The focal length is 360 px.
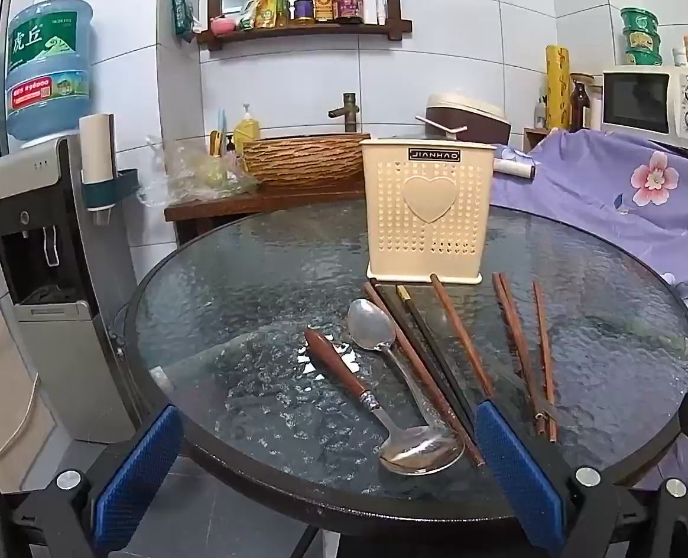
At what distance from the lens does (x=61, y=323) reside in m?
0.745

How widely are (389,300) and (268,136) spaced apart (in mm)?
1112

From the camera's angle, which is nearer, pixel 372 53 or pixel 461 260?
pixel 461 260

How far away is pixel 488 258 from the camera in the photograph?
1.574 ft

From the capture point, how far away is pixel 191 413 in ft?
0.736

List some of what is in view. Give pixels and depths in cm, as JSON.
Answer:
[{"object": "chopsticks", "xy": [443, 370], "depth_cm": 26.1}, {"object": "utensil holder", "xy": [426, 208], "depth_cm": 36.8}]

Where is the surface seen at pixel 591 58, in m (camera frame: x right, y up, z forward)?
(0.966, 0.873, 0.964)

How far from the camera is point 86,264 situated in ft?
2.417

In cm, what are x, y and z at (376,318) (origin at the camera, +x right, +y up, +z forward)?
(2.7, -3.3, 30.0)

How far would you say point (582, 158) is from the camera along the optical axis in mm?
926

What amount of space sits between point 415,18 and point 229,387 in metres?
1.429

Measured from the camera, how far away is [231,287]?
0.412 meters

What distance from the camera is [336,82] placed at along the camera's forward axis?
1203 mm

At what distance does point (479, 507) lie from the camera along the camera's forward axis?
0.149 meters

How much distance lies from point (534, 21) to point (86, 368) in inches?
81.54

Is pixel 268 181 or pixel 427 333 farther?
pixel 268 181

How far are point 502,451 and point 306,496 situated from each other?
0.118 metres

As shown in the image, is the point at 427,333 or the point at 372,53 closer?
the point at 427,333
